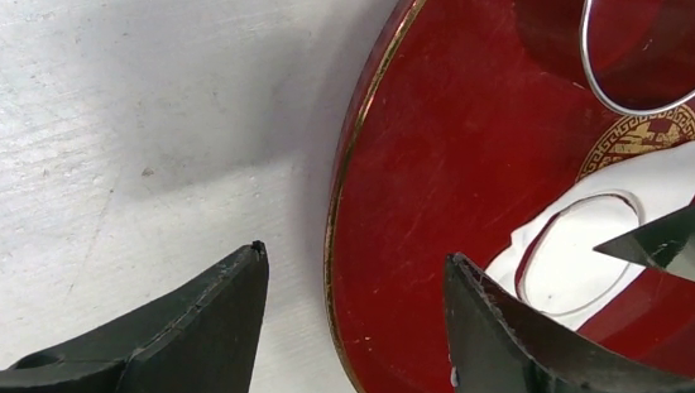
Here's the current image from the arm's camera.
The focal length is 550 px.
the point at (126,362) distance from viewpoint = 7.4 centimetres
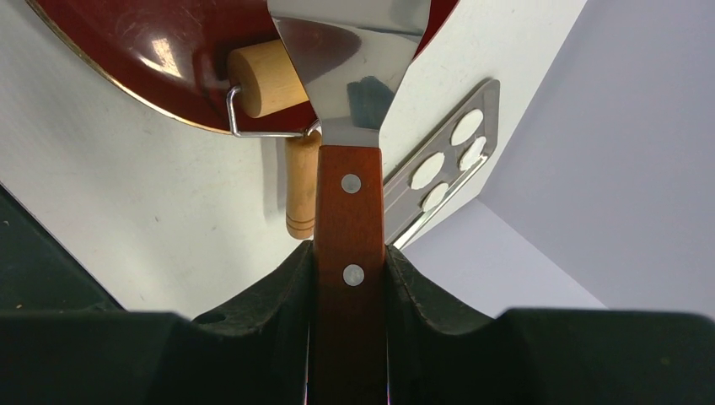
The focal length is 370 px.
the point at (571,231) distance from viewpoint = 76.3 centimetres
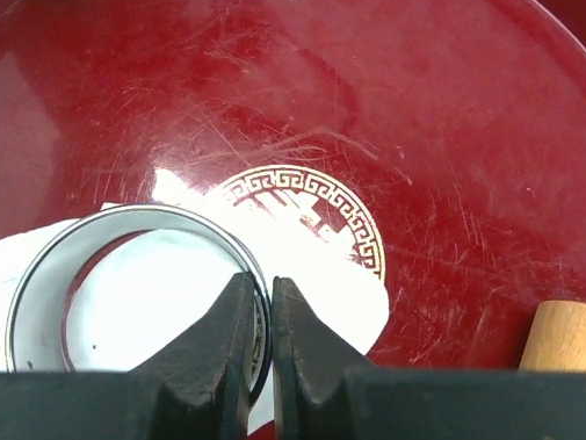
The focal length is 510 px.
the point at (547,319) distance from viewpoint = 15.2 centimetres
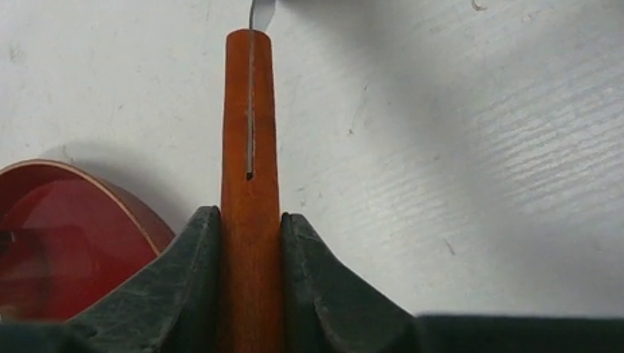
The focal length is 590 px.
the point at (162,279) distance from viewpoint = 9.5 centimetres
